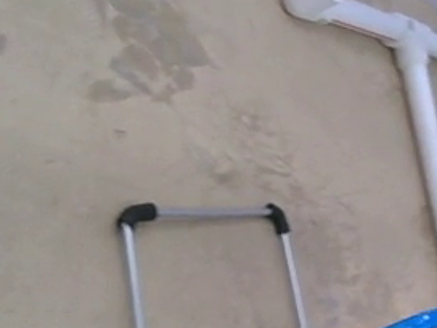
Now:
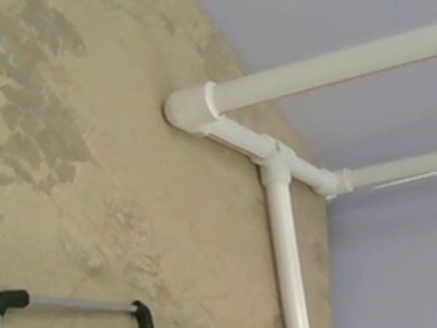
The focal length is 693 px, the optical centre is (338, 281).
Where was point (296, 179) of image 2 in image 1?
[435, 58]
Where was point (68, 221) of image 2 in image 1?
[192, 129]
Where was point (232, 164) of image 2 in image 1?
[362, 50]
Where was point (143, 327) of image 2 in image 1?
[280, 229]
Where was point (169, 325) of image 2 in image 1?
[307, 226]
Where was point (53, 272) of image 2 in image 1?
[182, 182]
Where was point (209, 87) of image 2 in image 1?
out of view
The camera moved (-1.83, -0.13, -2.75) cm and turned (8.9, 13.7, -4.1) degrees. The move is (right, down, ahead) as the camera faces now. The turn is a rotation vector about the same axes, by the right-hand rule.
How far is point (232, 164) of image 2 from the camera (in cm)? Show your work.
Same point in image 1: (362, 50)
Lens distortion: small
Without the rotation = (362, 50) rotated by (-8.9, -13.7, 4.1) degrees = (209, 158)
Disparity in x = 209 - 232 = -23 px
Pixels from centre = 209 - 338 = -129 px
Depth = (focal length * move right - pixels from centre * move ahead) / disparity = (693 * (-1.83) - (-129) * (-2.75)) / (-23) = (-1268.19 - 354.75) / (-23) = -1622.94 / (-23) = 70.6 cm
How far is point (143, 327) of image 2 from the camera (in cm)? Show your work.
Same point in image 1: (280, 229)
Lens distortion: small
Without the rotation = (280, 229) rotated by (-8.9, -13.7, 4.1) degrees = (106, 327)
Disparity in x = 106 - 143 = -37 px
Pixels from centre = 106 - 338 = -232 px
Depth = (focal length * move right - pixels from centre * move ahead) / disparity = (693 * (-1.83) - (-232) * (-2.75)) / (-37) = (-1268.19 - 638) / (-37) = -1906.19 / (-37) = 51.5 cm
